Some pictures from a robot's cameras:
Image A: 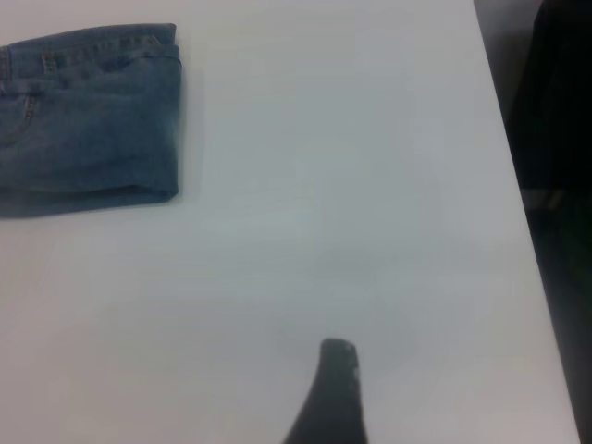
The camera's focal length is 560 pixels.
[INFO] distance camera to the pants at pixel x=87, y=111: 53.0 cm.
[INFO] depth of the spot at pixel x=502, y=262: 46.6 cm.
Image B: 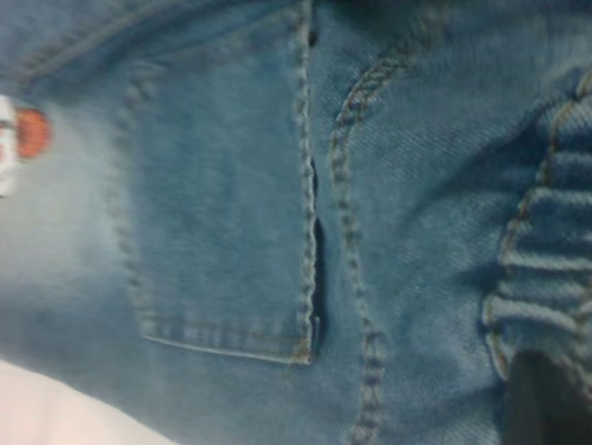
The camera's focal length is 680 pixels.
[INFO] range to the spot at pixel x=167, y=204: 24.2 cm.
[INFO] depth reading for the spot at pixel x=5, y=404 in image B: 38.0 cm.
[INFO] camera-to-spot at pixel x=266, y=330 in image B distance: 22.9 cm.
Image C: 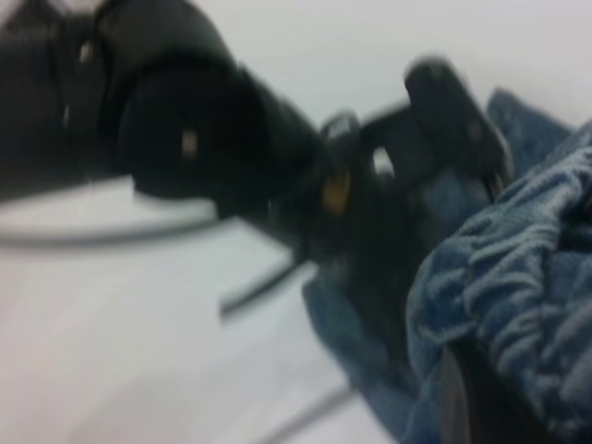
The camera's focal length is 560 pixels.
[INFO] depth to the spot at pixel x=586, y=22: 42.7 cm.
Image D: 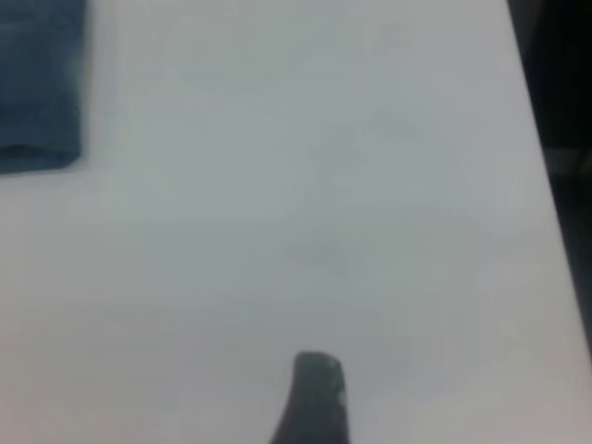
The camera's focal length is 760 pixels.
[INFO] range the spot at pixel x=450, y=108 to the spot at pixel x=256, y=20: 16.0 cm.
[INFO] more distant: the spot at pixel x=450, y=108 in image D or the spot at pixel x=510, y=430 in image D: The spot at pixel x=450, y=108 in image D.
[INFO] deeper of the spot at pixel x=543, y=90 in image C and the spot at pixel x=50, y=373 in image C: The spot at pixel x=50, y=373 in image C.
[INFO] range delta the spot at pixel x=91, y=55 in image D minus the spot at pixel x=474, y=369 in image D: 11.1 cm.
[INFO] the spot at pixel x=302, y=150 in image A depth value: 53.6 cm.
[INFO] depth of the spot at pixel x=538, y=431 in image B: 9.5 cm.
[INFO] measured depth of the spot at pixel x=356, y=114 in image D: 52.6 cm.
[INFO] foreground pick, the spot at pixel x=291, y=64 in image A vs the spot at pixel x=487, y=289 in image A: The spot at pixel x=487, y=289 in image A.
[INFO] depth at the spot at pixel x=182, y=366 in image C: 47.6 cm.
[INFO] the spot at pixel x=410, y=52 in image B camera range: 18.5 cm.
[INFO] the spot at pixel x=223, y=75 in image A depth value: 59.5 cm.
